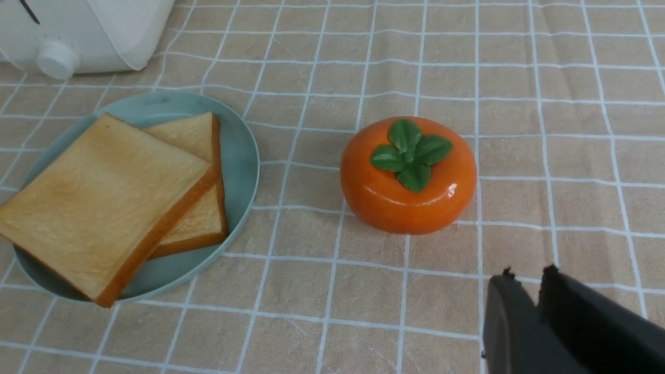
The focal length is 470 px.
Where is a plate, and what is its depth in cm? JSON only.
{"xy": [148, 109], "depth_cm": 40.6}
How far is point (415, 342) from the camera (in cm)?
28.8
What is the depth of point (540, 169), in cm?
34.5
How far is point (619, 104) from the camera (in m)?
0.37
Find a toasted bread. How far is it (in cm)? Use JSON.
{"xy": [89, 218], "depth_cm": 31.7}
